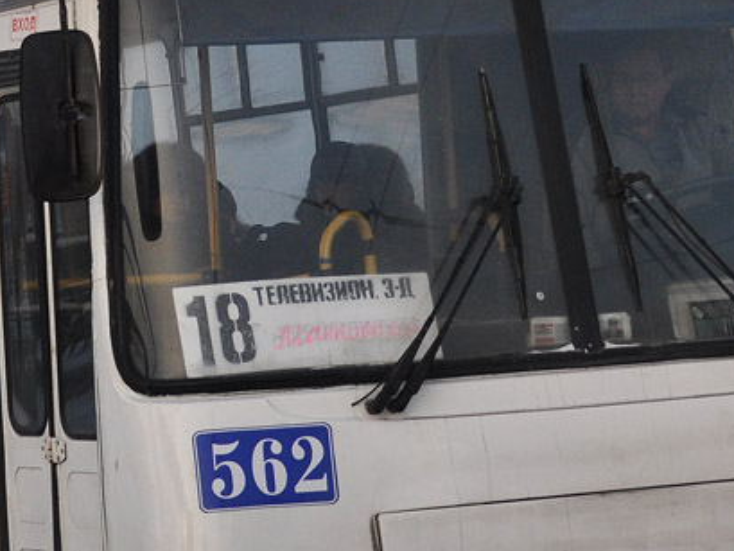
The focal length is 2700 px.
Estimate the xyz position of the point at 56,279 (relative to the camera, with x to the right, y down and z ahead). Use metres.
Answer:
(-0.83, 0.01, 7.19)

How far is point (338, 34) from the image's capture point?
275 inches

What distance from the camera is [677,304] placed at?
23.3 ft

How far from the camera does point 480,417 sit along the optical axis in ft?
22.3

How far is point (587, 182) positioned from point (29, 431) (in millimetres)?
1661

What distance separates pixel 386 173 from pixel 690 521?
1.17 m

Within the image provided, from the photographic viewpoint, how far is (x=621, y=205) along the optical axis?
7065mm

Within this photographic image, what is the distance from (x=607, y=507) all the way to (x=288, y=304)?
3.12ft

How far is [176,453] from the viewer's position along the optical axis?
668cm

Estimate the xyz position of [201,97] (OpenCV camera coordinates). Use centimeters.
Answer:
(-42, -46, 694)

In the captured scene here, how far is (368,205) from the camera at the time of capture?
6.90 m

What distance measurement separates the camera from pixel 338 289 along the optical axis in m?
6.84

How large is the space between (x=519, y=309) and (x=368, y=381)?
17.9 inches

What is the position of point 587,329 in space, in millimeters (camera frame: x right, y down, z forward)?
(562, 138, 6962)

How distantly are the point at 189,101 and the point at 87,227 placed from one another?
430mm

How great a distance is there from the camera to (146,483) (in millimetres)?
6704

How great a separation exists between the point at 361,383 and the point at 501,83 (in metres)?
0.89

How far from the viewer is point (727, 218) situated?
285 inches
